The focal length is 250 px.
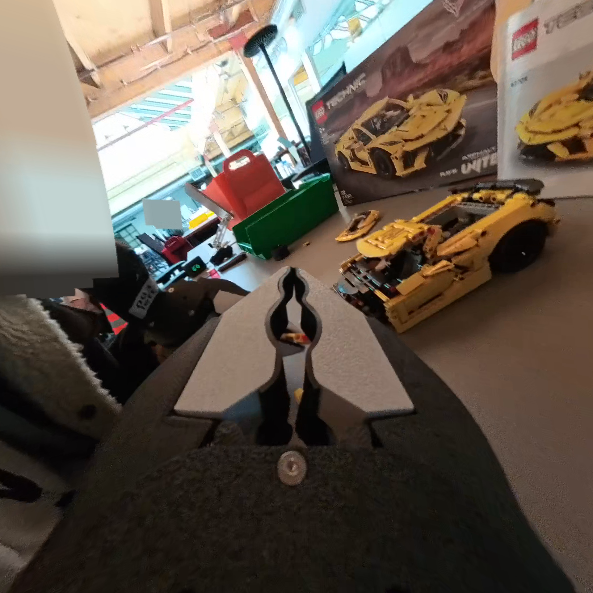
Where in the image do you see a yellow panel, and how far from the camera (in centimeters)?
(359,221), 53.6 centimeters

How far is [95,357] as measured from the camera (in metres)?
0.280

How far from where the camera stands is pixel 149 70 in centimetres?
410.9

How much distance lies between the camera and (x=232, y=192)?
44.65 inches

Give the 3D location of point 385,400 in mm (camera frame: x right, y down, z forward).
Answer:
(24, 28, 67)

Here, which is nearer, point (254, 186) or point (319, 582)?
point (319, 582)

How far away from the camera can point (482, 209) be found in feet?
0.845

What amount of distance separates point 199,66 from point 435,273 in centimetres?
602.6

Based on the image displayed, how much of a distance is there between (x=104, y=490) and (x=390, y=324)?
250 mm

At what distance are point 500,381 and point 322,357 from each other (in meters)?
0.161

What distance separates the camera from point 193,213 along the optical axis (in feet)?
15.455

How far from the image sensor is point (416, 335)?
232mm

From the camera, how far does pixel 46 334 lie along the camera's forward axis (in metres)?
0.228

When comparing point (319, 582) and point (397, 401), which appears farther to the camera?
point (397, 401)

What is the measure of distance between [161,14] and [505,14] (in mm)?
5040

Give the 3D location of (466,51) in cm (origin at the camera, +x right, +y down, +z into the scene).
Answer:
(24.4, -35.2, 35.7)

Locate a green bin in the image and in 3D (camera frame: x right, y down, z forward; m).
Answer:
[285, 218], at (-0.029, -0.208, 0.661)

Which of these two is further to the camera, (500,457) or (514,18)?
(514,18)

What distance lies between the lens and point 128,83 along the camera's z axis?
4.091 metres
